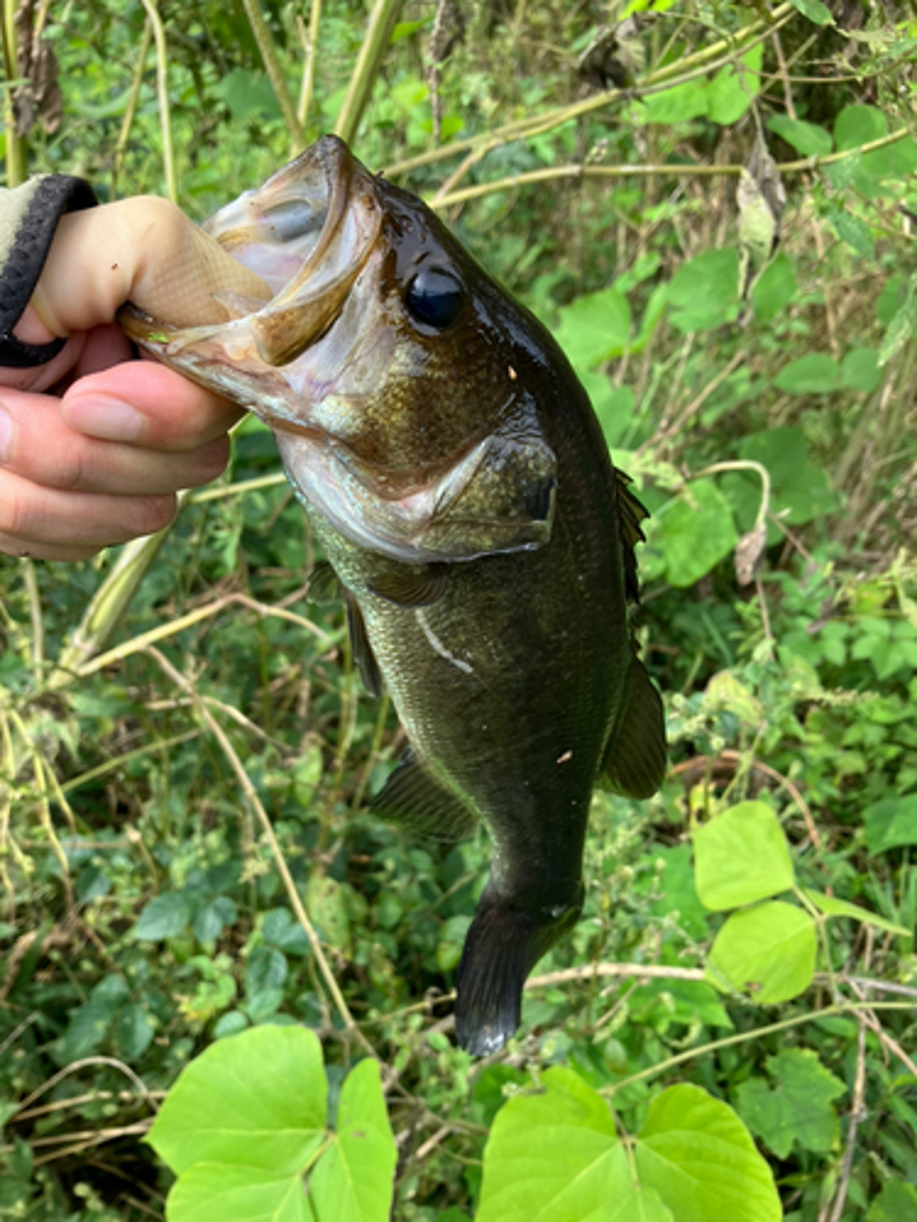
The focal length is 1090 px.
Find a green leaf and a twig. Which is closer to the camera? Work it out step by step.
Green leaf: pixel (248, 1103), depth ≈ 38.7 cm
Twig: pixel (275, 846), depth ≈ 45.9 cm
Depths: 38.7 < 45.9
Closer to the camera: green leaf
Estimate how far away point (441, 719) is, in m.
0.35
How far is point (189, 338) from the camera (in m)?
0.28
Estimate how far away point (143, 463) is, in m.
0.30
